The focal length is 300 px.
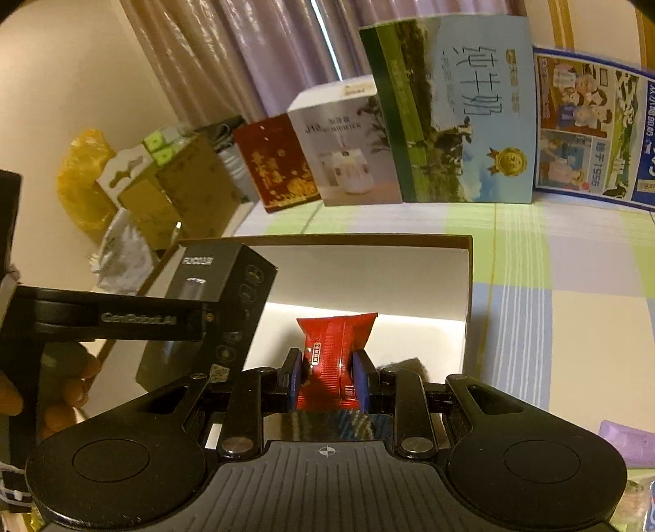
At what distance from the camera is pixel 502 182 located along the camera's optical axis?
36.1cm

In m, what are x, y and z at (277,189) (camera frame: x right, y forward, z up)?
(-0.088, 0.506, 0.160)

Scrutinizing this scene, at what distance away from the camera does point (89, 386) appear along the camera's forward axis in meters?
0.240

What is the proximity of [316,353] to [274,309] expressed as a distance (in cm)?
25.3

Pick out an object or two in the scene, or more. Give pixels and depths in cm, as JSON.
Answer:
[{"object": "carton floor", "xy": [422, 332], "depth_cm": 30.1}, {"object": "red foil snack packet", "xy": [334, 352], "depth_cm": 13.8}]

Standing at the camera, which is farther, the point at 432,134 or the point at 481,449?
the point at 432,134

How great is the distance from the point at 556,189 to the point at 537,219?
82mm

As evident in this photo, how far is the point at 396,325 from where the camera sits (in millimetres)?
315

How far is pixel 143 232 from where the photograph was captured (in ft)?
3.353

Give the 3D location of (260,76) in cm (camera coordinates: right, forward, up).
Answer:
(-31.5, 116.5, 95.5)

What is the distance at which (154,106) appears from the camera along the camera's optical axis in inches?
54.28

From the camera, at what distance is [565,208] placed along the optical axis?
340 millimetres

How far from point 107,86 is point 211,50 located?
0.630 m

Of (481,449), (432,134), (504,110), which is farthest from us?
(432,134)

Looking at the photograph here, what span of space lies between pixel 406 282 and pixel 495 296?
0.116 metres

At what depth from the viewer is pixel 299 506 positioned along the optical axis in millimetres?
41

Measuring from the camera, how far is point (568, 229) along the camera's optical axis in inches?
12.45

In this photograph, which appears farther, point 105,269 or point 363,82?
point 105,269
